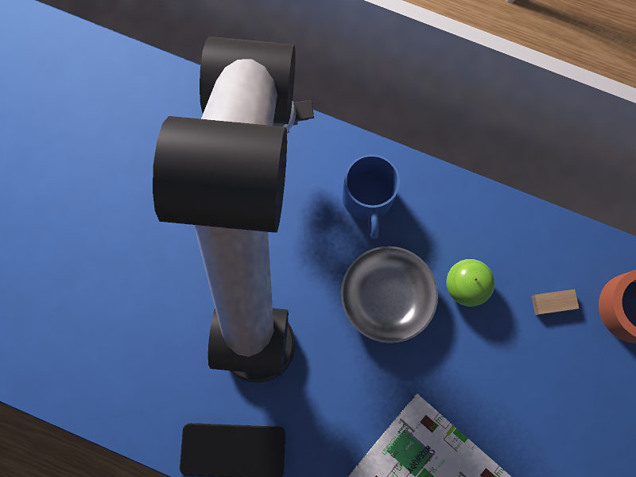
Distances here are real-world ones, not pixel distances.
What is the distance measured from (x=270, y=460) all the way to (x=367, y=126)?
0.679 meters

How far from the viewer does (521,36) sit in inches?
69.34

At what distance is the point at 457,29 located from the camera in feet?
2.965

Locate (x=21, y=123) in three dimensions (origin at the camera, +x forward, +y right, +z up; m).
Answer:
(1.021, -0.449, 0.174)

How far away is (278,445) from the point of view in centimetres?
92.0

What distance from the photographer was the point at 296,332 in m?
0.960

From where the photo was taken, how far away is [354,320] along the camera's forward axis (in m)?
0.939

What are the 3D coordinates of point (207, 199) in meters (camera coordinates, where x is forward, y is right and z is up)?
(0.470, -0.077, 0.027)

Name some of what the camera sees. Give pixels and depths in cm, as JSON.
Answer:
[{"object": "mug", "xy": [370, 189], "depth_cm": 100.1}, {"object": "phone", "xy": [232, 451], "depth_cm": 91.8}]

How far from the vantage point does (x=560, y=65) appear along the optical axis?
0.894 metres

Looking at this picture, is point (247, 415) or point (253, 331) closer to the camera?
point (253, 331)

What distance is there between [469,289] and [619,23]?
1.216 m

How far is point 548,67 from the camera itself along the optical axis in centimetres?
89.4

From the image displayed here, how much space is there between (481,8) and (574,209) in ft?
2.401

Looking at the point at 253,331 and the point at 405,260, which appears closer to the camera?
the point at 253,331

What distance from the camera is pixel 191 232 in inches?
38.93

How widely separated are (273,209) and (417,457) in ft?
1.880

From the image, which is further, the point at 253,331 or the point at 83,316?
the point at 83,316
